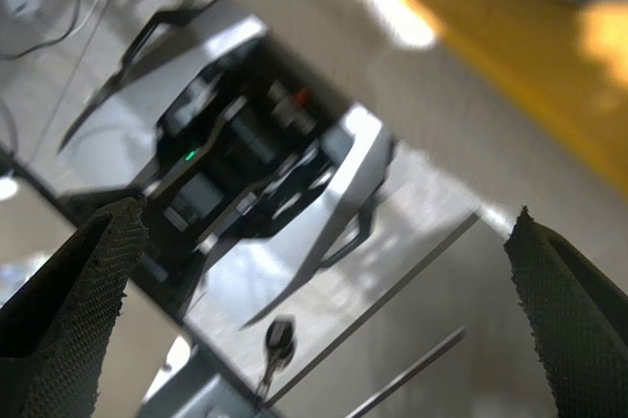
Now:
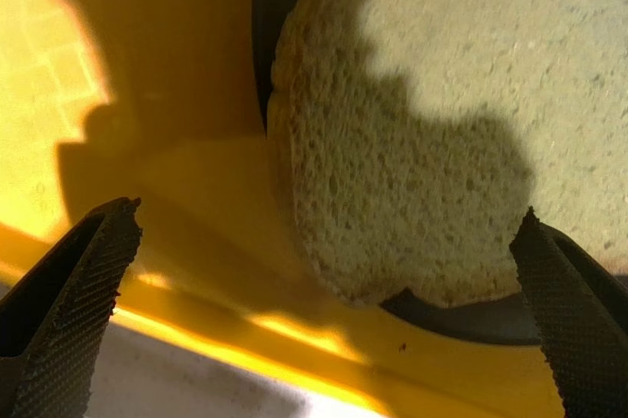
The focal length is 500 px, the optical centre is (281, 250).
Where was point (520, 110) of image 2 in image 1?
out of view
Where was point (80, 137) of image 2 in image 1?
out of view
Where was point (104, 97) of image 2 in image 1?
out of view
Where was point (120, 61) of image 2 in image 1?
out of view
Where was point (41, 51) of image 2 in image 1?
out of view
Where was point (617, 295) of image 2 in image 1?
on the gripper
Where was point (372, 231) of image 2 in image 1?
out of view
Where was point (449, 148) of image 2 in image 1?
out of view
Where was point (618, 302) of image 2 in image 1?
on the gripper
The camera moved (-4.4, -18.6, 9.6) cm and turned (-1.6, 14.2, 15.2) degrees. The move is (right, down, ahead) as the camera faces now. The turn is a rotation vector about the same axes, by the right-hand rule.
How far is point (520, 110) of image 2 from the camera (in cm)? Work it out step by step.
Same point in image 1: out of view, so can't triangulate
Estimated depth ≈ 13.0 cm
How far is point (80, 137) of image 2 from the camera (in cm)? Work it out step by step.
Same point in image 1: out of view, so can't triangulate
Estimated depth ≈ 14.4 cm
